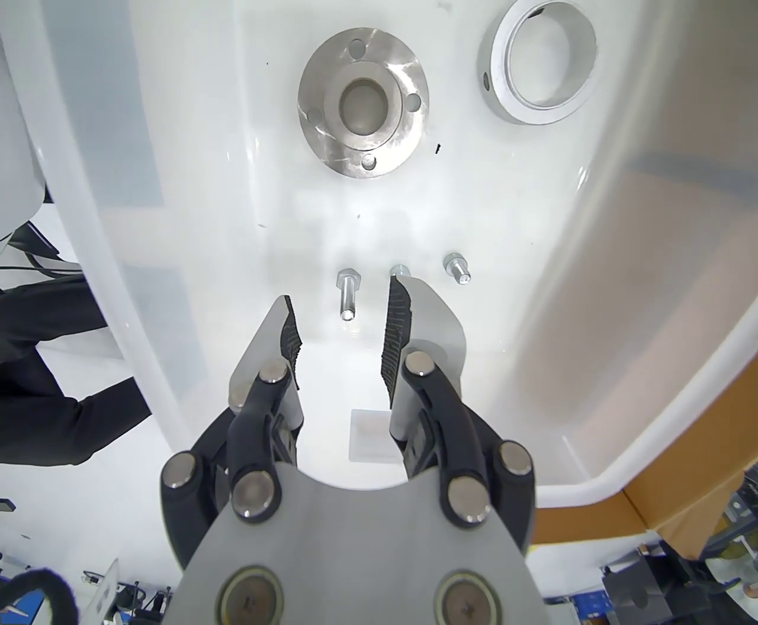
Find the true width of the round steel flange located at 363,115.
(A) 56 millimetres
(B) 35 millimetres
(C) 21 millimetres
A
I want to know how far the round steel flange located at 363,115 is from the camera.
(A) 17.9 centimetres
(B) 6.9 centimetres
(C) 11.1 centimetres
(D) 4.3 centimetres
C
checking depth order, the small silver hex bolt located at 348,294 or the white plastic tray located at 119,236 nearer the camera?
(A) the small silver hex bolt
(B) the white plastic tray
B
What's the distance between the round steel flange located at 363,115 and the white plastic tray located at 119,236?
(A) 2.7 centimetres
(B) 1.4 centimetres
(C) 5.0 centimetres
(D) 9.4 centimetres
D
